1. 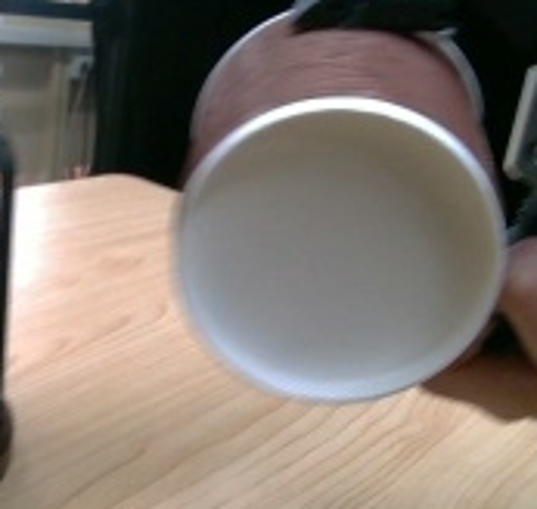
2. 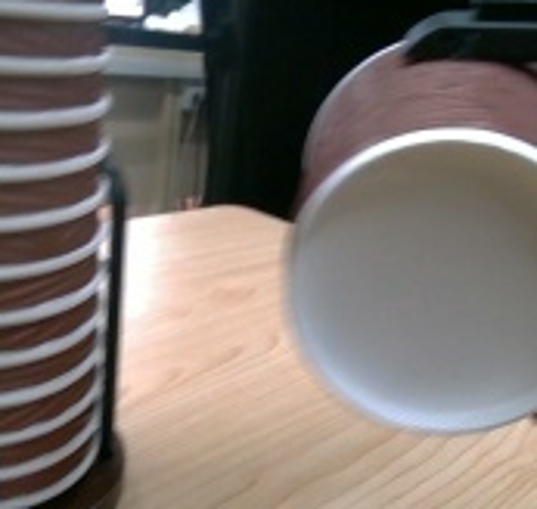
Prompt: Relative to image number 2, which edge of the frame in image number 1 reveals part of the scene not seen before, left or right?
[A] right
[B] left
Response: [A] right

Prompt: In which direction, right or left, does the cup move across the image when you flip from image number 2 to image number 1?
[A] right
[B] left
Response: [B] left

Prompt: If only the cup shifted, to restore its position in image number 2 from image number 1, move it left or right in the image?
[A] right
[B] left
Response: [A] right

